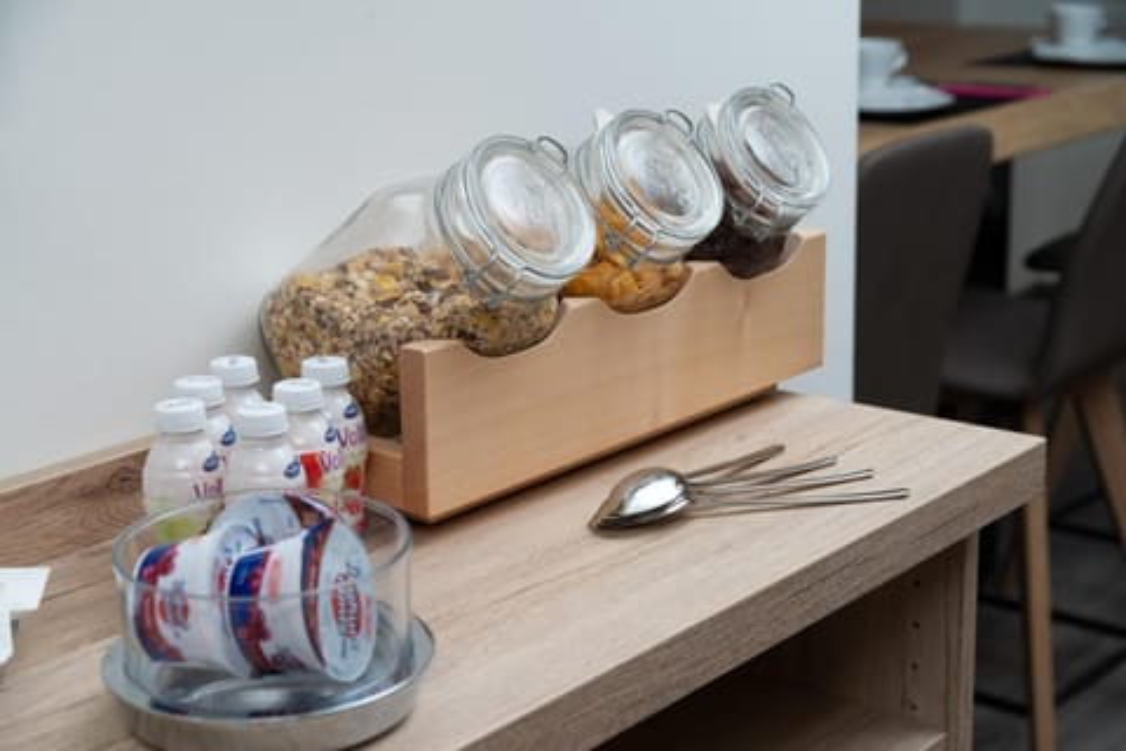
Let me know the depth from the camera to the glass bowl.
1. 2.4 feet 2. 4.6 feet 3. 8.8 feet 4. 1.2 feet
2.
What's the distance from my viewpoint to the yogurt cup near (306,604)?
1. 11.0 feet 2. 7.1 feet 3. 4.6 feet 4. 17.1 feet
3.
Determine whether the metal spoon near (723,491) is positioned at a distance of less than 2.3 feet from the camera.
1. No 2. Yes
1.
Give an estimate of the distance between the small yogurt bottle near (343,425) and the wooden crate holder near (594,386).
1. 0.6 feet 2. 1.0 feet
1.
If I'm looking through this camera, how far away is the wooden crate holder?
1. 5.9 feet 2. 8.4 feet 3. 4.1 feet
1.
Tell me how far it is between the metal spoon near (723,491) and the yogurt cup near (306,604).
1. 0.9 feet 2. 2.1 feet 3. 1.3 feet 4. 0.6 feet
3.
